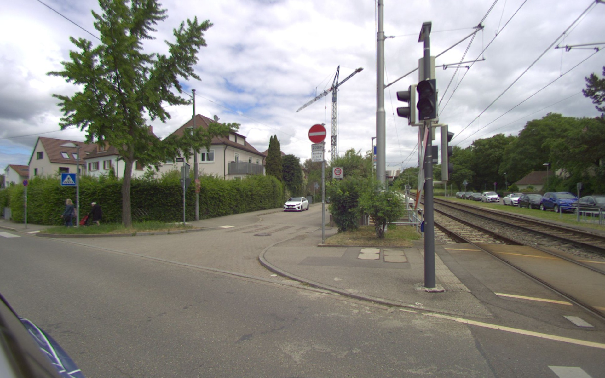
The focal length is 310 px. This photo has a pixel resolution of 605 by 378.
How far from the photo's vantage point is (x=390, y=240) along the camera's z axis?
30.6 ft

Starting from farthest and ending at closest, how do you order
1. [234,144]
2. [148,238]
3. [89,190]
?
[234,144], [89,190], [148,238]

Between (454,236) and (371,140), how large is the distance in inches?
417

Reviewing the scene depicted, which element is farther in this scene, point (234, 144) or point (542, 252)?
point (234, 144)

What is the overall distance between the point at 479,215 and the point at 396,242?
13.4 meters

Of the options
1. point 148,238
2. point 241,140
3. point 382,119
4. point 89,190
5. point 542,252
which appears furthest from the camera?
point 241,140

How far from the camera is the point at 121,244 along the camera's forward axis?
11.4 meters

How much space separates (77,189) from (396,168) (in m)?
27.9

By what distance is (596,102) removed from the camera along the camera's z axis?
35134 millimetres

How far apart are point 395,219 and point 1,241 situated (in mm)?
15290

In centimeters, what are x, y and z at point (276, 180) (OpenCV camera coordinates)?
(-236, -79, 3529)

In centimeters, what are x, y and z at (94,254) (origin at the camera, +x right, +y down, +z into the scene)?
(-584, 186, 903)

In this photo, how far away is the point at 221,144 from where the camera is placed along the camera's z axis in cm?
3478

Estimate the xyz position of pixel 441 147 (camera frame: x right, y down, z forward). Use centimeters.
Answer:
(221, -60, 484)

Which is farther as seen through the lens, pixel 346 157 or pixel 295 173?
pixel 295 173

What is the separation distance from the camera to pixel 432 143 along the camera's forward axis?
457 centimetres

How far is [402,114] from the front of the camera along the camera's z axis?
5251 mm

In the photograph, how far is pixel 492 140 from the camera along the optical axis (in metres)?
76.4

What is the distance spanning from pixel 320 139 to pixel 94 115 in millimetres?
9906

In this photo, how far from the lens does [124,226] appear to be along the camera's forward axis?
14768 mm

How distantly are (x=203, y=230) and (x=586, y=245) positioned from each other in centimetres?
1458

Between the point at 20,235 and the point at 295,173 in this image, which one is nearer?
the point at 20,235

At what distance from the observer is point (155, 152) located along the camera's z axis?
15696mm
